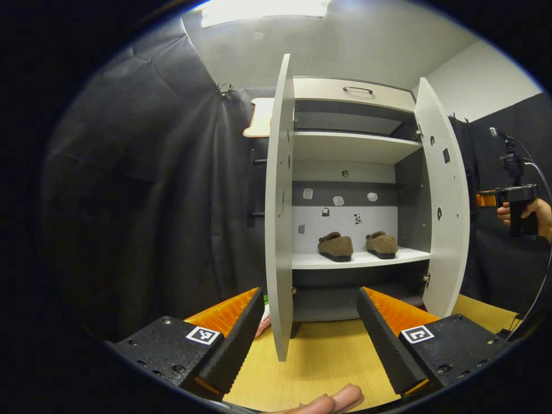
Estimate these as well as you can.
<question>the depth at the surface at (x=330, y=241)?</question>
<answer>539 mm</answer>
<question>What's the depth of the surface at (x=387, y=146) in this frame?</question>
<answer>541 mm</answer>
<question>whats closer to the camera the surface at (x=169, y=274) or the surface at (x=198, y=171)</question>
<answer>the surface at (x=169, y=274)</answer>
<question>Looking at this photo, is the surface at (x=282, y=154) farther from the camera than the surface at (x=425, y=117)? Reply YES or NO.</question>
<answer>NO</answer>
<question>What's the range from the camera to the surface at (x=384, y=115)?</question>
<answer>557 mm</answer>
